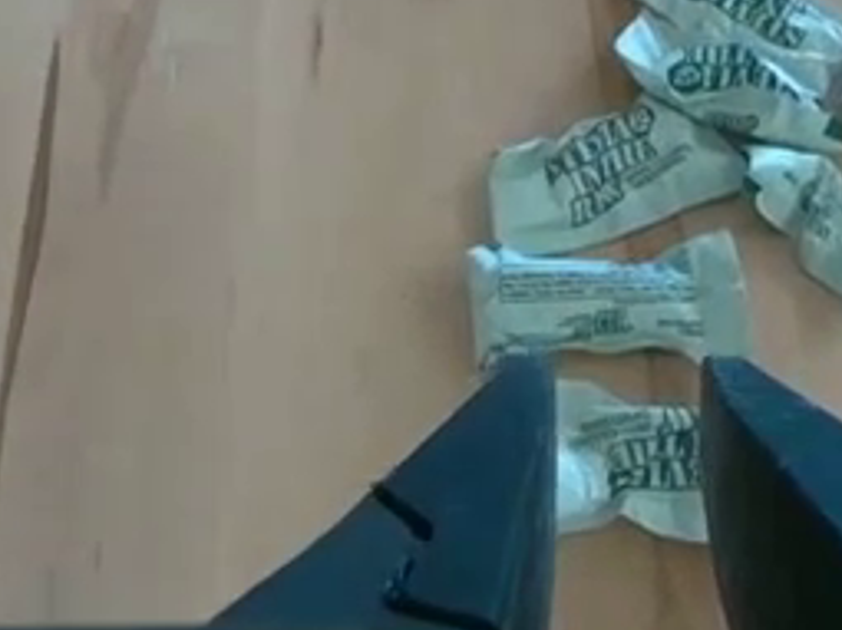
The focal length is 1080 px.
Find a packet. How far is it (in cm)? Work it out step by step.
Location: (549, 305)
Edge pixels: (474, 311), (744, 292)
Span in pixels = sqrt((744 - 474)^2 + (311 - 292)^2) = 271 px
Physical span: about 5.4 cm
Depth = focal length * physical span / span in pixels = 1080 * 5.4 / 271 = 21.5 cm
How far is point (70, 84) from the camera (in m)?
0.226
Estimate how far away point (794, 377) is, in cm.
21.8
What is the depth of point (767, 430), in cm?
8.9
